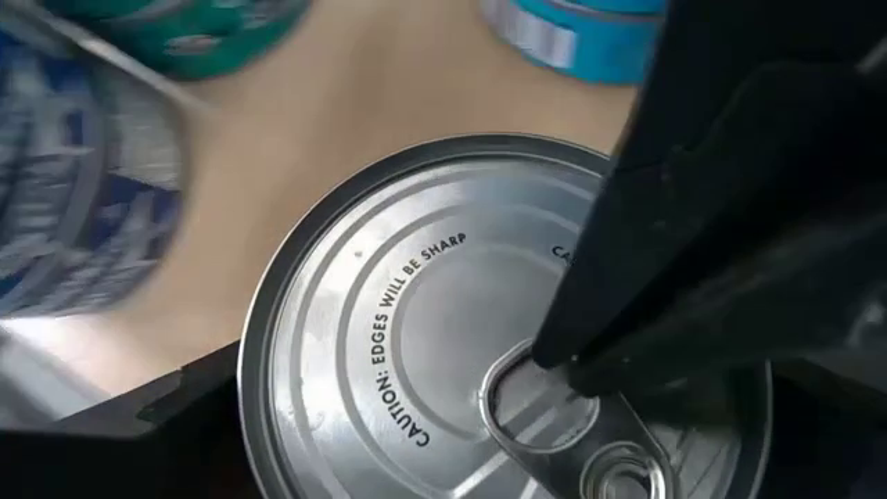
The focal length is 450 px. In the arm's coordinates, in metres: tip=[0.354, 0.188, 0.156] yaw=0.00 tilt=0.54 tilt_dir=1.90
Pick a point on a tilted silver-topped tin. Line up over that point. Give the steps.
Tilted silver-topped tin: pixel (458, 333)
Spot straight below the gripper: (489, 332)
Gap right in the image ≈ -0.002 m
Gap up in the image ≈ 0.000 m
Image right, in the arm's axes = (cos(yaw), sin(yaw)) = (cos(0.00), sin(0.00)) = (1.000, 0.000)
Image up, in the arm's axes = (-sin(yaw), cos(yaw)) = (0.000, 1.000)
Move = gap right × image right + gap up × image up = -0.002 × (1.000, 0.000) + 0.000 × (0.000, 1.000) = (-0.002, 0.000) m
Goal = tip + move = (0.354, 0.188) + (-0.002, 0.000) = (0.352, 0.188) m
Length of the move = √((-0.002)² + 0.000²) = 0.002 m
Lined up before the move (within 0.02 m)? 0.002 < 0.02, so yes
